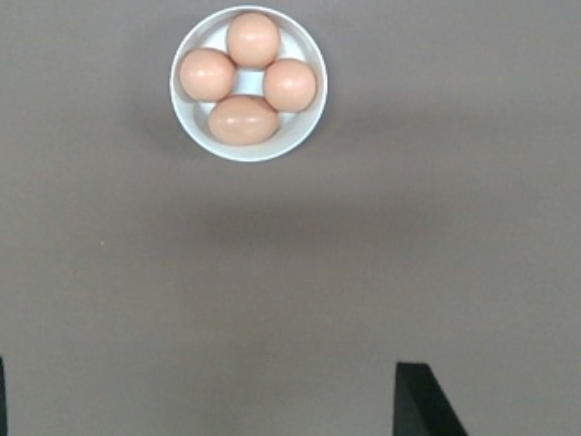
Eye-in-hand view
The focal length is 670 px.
[request] Give an estimate of the overall length of the egg at (242, 121). I need it in mm. Leave out the unit.
[reply] 53
[request] Set the gripper width for the white bowl: how wide is it? I need it in mm. Leave out the unit.
[reply] 121
[request] how wide would u say the egg at (242, 121) is
I need it in mm. Leave out the unit.
[reply] 37
[request] I need the actual distance from the egg at (242, 121) to the white bowl at (208, 35), not the on-screen one. I need it in mm. Leave out the unit.
[reply] 74
